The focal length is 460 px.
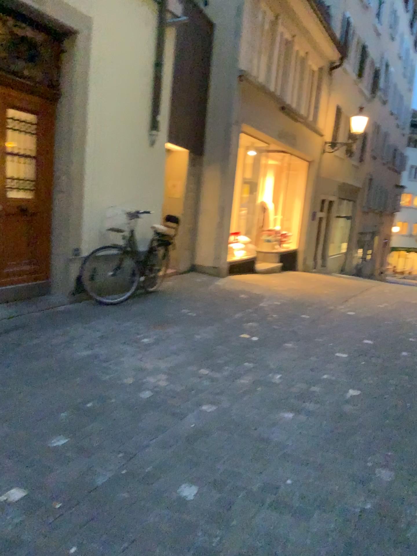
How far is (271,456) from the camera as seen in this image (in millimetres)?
2438

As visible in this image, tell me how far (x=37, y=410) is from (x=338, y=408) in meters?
1.92

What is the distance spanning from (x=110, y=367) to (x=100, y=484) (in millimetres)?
1406

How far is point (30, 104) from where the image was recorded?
476 cm

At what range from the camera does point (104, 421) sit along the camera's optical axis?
2650mm

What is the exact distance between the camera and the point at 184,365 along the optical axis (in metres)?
3.71

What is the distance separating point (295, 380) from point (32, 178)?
11.1ft

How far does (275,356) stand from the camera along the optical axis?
13.6 feet

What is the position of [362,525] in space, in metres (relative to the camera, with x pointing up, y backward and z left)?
(-1.07, -1.95, -0.65)

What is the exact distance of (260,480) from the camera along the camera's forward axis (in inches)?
87.2

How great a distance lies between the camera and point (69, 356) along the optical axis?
141 inches

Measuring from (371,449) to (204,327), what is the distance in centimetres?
249

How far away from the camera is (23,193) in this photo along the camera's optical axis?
4789mm

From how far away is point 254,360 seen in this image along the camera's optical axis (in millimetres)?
3979

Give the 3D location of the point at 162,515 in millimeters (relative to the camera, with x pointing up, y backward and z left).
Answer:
(-1014, -1932, 187)

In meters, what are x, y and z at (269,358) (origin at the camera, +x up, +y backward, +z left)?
(-0.76, -4.07, -0.54)

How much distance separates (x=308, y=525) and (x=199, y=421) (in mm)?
980

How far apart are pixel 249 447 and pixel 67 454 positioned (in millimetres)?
950
